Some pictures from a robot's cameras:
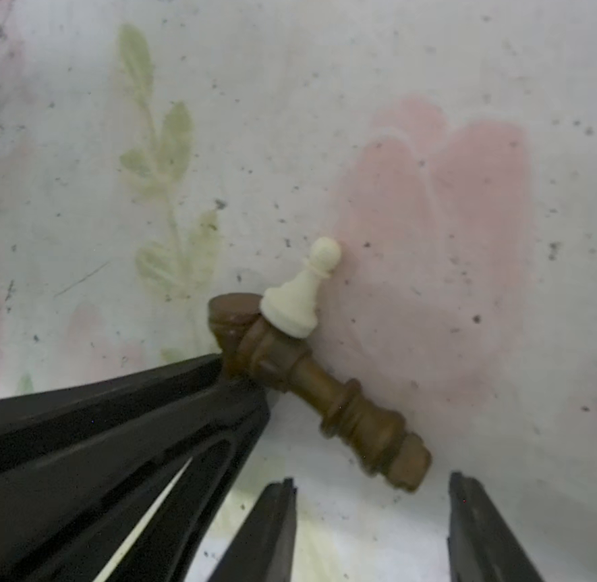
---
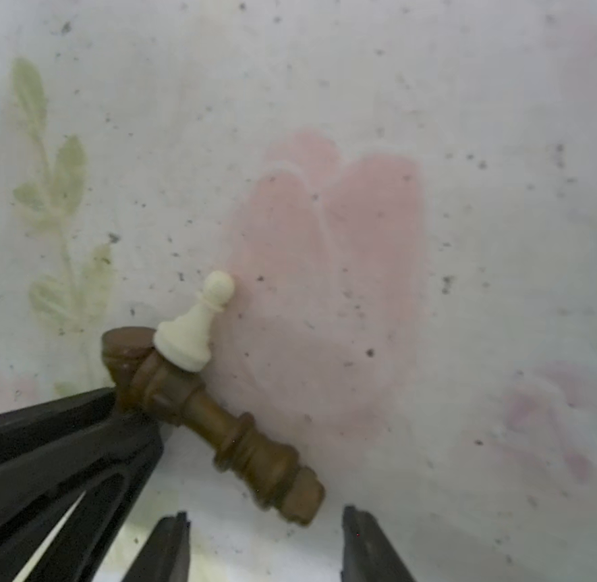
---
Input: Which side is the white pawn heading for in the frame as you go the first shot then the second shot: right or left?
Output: left
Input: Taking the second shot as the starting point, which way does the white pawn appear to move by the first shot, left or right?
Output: right
